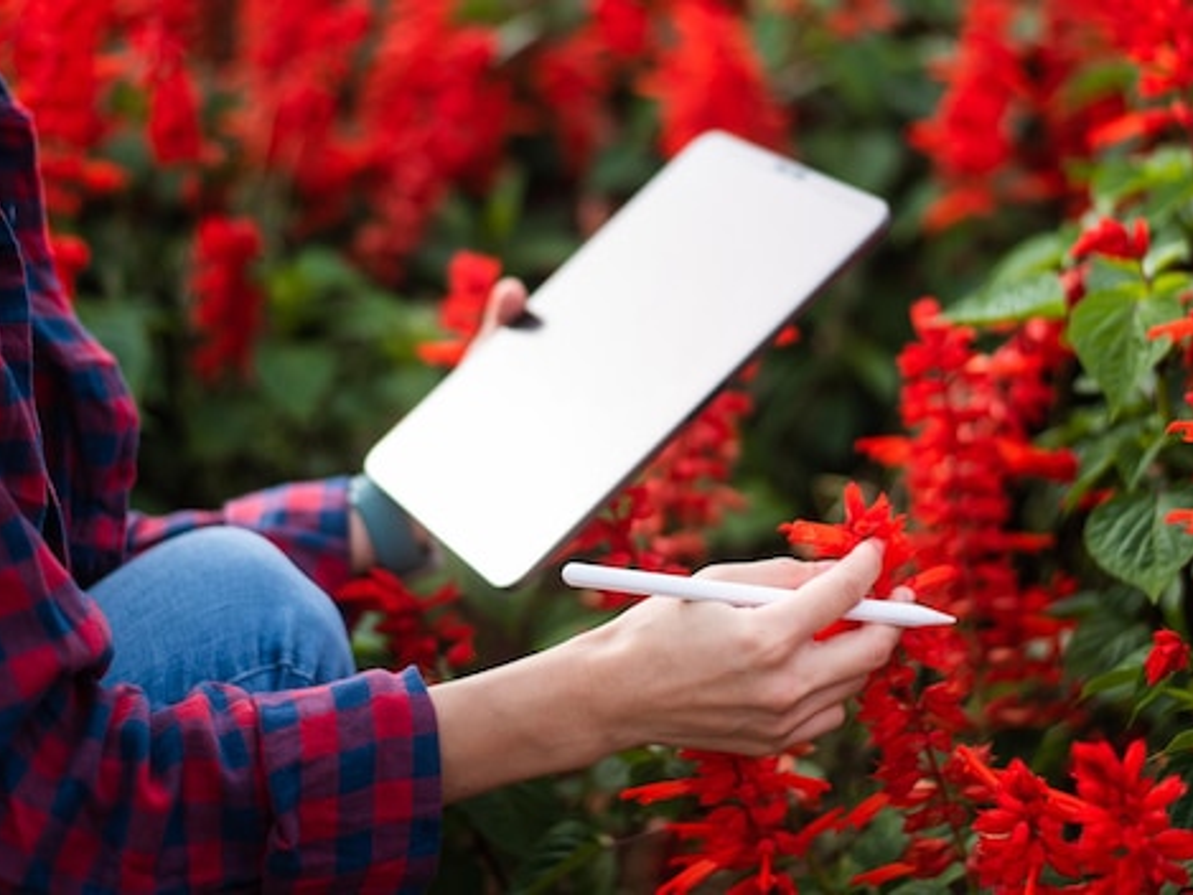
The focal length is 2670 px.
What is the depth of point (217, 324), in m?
1.702
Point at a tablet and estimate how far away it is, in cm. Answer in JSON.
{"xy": [619, 352], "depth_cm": 131.0}
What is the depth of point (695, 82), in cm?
178.2
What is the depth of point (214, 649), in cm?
112.5
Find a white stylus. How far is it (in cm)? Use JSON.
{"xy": [736, 593], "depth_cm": 104.6}
